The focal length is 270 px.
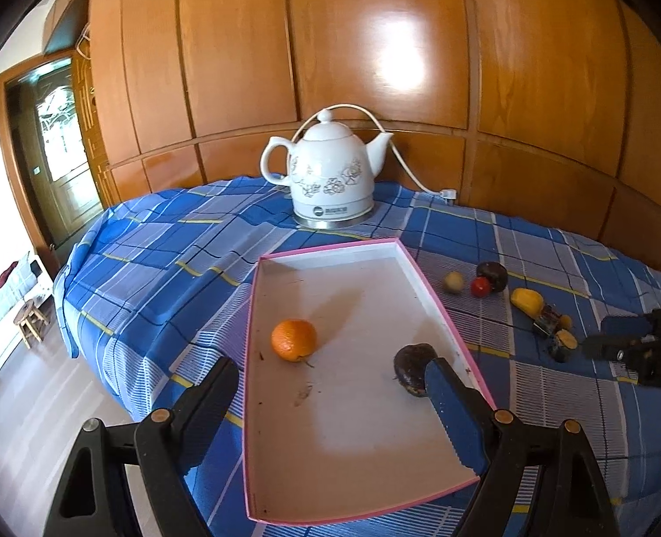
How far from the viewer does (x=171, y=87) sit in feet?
1.992

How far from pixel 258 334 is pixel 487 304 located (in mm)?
270

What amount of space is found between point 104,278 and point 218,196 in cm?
37.2

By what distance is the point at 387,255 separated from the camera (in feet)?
1.185

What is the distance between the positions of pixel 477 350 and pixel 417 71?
1.674ft

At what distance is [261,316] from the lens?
0.941 feet

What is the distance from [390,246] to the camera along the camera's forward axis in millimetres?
355

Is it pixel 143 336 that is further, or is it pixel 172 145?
pixel 172 145

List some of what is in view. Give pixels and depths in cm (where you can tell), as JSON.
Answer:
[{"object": "small stool", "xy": [27, 320]}, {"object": "dark wrinkled fruit", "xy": [410, 361], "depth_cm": 19.8}, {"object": "white ceramic kettle", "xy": [329, 177], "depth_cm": 40.7}]

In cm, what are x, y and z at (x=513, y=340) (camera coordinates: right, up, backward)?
(20.5, -7.7, -24.2)

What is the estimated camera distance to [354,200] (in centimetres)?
43.7

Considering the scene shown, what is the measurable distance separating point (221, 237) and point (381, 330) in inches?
12.72

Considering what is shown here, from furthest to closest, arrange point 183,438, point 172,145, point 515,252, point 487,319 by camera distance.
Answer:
point 172,145, point 515,252, point 487,319, point 183,438

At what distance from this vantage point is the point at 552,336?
0.228 m

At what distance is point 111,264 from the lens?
453 mm

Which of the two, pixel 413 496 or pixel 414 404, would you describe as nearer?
pixel 413 496

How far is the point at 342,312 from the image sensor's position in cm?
29.2

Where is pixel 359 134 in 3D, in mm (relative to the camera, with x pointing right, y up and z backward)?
(63, 299, -545)
